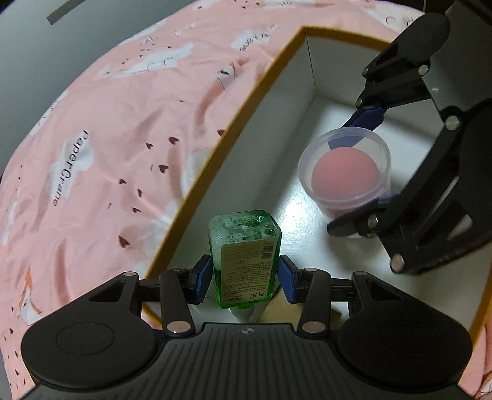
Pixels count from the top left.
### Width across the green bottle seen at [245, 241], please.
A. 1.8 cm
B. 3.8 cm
B.

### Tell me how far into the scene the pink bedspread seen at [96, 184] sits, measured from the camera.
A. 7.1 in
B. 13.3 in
B.

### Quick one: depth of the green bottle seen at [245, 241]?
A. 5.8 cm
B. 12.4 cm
B.

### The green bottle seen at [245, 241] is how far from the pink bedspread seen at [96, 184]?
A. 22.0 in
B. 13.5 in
B.

